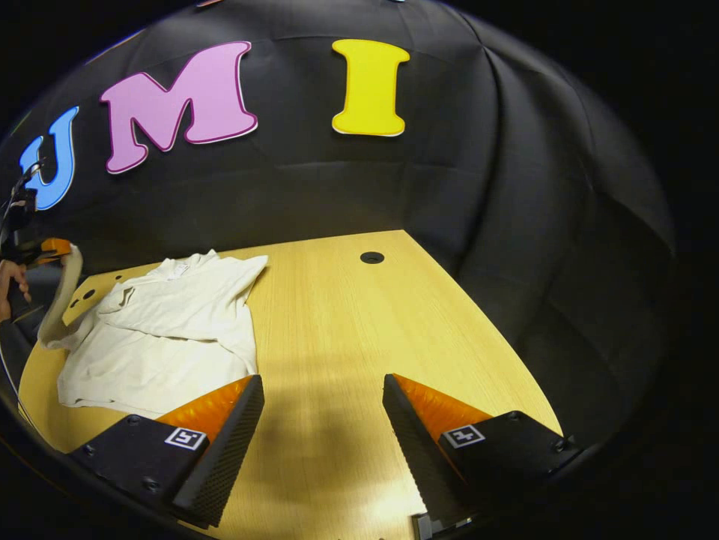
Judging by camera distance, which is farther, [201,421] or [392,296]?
[392,296]

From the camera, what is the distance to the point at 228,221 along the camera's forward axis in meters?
0.510

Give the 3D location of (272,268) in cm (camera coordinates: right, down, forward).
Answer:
(-18.8, -0.5, 50.1)

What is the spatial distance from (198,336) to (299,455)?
0.805 ft

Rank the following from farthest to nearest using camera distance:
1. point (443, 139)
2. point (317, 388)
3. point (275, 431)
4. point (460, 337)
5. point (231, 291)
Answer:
point (443, 139)
point (231, 291)
point (460, 337)
point (317, 388)
point (275, 431)

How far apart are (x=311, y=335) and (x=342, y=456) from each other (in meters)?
0.199

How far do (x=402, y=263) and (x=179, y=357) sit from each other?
0.469 m

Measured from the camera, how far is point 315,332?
337 millimetres

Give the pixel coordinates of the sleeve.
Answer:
[61,300]

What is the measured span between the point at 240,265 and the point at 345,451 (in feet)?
1.480

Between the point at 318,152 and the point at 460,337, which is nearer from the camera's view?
the point at 460,337

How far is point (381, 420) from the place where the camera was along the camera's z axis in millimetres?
216

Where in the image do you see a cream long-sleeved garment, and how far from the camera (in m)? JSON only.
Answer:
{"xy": [170, 330], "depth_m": 0.290}

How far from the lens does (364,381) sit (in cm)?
26.4

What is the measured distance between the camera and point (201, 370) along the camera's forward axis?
245 mm

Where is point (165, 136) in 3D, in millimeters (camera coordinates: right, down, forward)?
(-367, -314, 289)

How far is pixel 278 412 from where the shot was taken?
217mm

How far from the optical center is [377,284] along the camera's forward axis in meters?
0.449

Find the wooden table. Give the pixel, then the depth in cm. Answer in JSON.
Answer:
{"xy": [335, 330], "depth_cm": 34.3}

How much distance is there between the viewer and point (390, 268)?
50.1 cm
